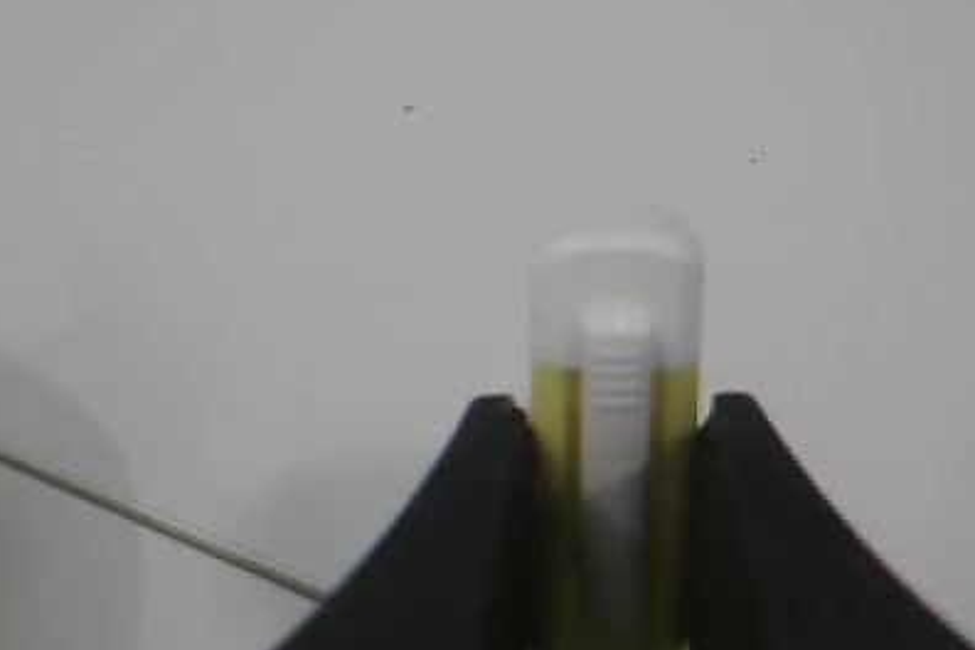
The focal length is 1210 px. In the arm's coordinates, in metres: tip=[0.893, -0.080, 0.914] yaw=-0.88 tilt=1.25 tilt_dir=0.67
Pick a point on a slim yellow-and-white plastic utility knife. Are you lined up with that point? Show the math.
Slim yellow-and-white plastic utility knife: at (614, 373)
Going straight down, the gripper lands at: (603, 430)
Offset right in the picture ≈ 0.000 m
Offset up in the picture ≈ -0.004 m
Picture right, in the arm's axes = (cos(yaw), sin(yaw)) = (cos(-0.88), sin(-0.88)) = (0.637, -0.771)
Picture up, in the arm's axes = (-sin(yaw), cos(yaw)) = (0.771, 0.637)
Move = offset right × picture right + offset up × picture up = 0.000 × (0.637, -0.771) + (-0.004) × (0.771, 0.637) = (-0.003, -0.003) m
Target = tip + move = (0.893, -0.080) + (-0.003, -0.003) = (0.890, -0.083) m
Distance to move = √((-0.003)² + (-0.003)²) = 0.004 m
Lined up (within 0.02 m)? 0.004 < 0.02, so yes
